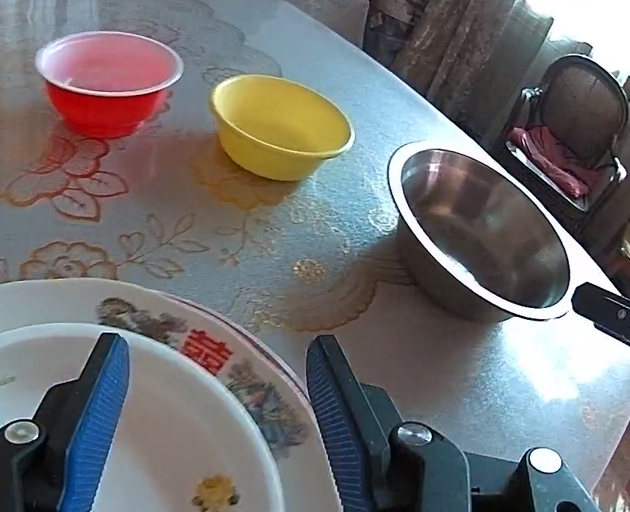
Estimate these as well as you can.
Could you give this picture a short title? Bowls and Plates on a Flowered Tablecloth
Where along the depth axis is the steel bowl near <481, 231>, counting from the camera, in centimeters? ~37.8 centimetres
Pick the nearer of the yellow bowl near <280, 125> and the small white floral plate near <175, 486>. the small white floral plate
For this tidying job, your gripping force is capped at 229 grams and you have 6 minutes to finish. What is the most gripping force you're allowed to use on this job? I may use up to 229 grams of gripping force.
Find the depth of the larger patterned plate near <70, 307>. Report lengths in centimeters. ~18.0 centimetres
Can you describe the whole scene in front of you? A table with a shiny floral covering holds a red bowl, a yellow bowl, a steel bowl and a smaller white dish on top of a larger patterned plate. My blue-and-black gripper fingers are in the foreground over the plates. Beyond the table there are curtains and a chair with some red cloth on it, lit by bright light.
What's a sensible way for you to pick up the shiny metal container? Grip its rim with one finger inside and one outside, and keep it level as you lift.
